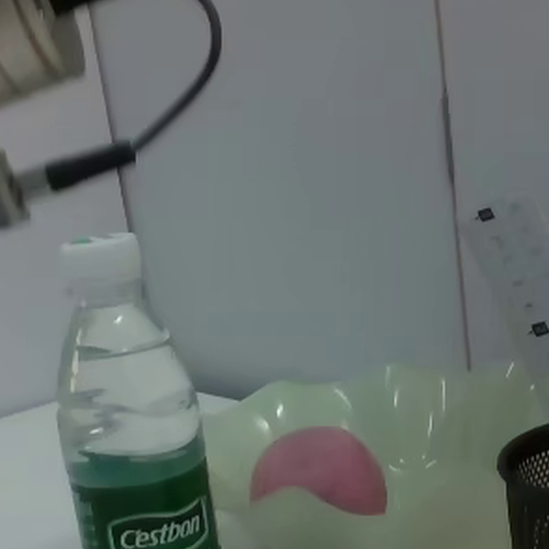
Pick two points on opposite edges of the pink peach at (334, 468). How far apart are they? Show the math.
Actual size ≈ 6.0 cm
Endpoints: (259, 459), (381, 475)
Apparent size = √((381 − 259)² + (475 − 459)²) = 123 px
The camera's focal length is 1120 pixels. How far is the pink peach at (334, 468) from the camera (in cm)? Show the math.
Depth = focal length × actual size / apparent size = 1120 × 6.0 / 123 = 54.6 cm
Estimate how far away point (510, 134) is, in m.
0.598
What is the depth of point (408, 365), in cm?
66.0
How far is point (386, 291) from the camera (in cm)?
71.6
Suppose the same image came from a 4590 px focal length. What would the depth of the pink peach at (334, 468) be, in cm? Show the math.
Depth = focal length × actual size / apparent size = 4590 × 6.0 / 123 = 223.9 cm
